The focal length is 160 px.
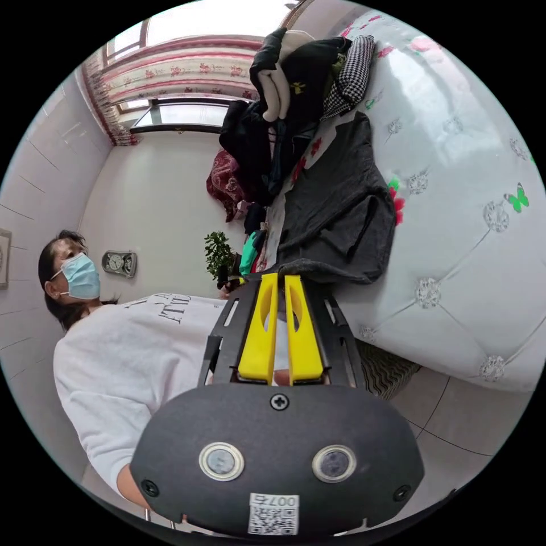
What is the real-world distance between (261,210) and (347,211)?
0.960 m

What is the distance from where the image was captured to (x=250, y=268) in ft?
3.011

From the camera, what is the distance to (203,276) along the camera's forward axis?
1.609 m

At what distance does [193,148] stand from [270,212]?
5.210 ft

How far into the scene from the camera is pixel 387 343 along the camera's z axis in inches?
6.46

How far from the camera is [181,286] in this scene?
1.549 meters

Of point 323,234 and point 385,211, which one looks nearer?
point 385,211

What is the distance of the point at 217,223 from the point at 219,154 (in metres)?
0.736

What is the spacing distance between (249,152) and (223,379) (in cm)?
77.5

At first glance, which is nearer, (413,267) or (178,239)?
(413,267)

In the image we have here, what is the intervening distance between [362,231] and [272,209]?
808mm

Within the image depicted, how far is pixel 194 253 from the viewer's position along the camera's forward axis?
156.9 cm

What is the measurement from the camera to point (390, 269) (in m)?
0.170

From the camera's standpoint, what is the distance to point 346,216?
262 millimetres

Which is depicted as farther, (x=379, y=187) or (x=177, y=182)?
(x=177, y=182)

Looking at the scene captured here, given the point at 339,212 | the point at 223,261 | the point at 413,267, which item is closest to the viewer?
the point at 413,267

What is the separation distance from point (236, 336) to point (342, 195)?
1.043 feet

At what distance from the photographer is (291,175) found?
680mm

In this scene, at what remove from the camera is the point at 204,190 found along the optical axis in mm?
1544

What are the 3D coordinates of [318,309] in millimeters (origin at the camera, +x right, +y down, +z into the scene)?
(25, 17, 86)

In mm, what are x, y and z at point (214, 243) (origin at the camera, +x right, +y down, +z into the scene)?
(-490, -284, 1239)

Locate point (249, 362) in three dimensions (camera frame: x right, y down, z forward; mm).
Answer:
(-11, 36, 63)

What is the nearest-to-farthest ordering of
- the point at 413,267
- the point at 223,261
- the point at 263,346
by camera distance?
the point at 263,346
the point at 413,267
the point at 223,261
